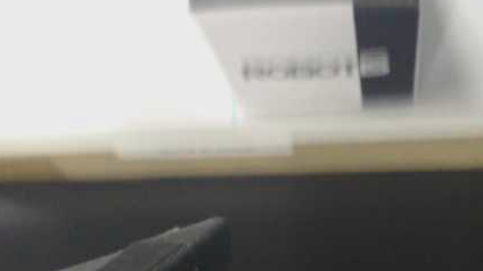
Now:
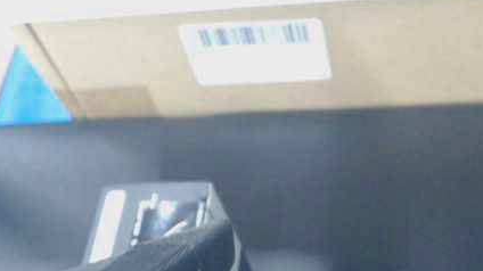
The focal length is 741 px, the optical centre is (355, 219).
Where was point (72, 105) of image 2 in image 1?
out of view
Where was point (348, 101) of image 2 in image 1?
[316, 168]
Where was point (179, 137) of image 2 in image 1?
[101, 212]
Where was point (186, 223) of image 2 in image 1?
out of view
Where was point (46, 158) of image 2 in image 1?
out of view
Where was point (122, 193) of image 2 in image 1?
out of view
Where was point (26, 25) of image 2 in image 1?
out of view
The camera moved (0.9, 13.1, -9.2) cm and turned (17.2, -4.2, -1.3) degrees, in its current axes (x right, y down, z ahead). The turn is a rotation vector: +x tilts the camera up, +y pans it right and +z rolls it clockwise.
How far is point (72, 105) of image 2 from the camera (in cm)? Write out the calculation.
In image 1: out of view, so can't triangulate
Estimated depth ~ 39.9 cm
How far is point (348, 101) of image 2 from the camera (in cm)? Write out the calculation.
In image 1: (316, 168)
Lens distortion: small
With the camera's turn undone = (316, 168) rotated by (-17.2, 4.2, 1.3) degrees = (369, 393)
Disparity in y = 393 - 101 = 292 px
Pixels from centre = 393 - 219 = 174 px
Depth = (focal length * move down - pixels from centre * move ahead) / disparity = (741 * 13.1 - 174 * (-9.2)) / 292 = (9707.1 - (-1600.8)) / 292 = 11307.9 / 292 = 38.7 cm
